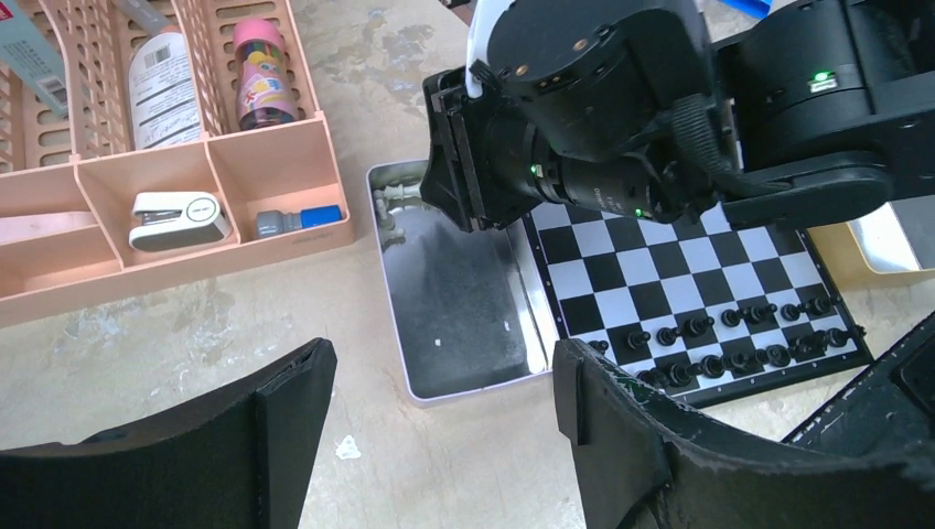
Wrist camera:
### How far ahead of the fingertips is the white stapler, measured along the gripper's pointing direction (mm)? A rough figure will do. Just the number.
175

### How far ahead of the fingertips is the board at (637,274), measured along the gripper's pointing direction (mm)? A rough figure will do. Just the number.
192

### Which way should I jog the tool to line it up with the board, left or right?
right

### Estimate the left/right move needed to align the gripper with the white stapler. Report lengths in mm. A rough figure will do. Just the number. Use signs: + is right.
-202

